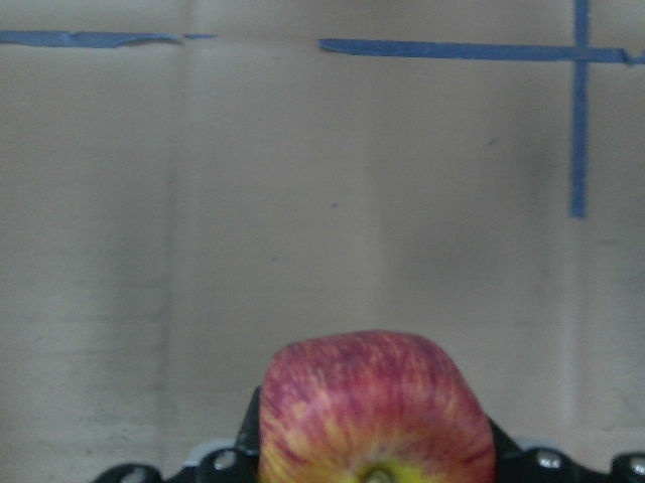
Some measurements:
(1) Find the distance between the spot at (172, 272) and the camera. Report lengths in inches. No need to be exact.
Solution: That's 12 inches.
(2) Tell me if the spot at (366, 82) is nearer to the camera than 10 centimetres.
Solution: Nope.
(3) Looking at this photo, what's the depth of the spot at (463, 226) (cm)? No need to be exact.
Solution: It's about 31 centimetres away.
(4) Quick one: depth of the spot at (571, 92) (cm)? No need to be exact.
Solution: Close to 31 centimetres.
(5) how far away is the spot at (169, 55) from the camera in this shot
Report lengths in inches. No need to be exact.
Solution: Its depth is about 12 inches.
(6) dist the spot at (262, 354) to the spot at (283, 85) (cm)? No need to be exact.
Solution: Just about 18 centimetres.
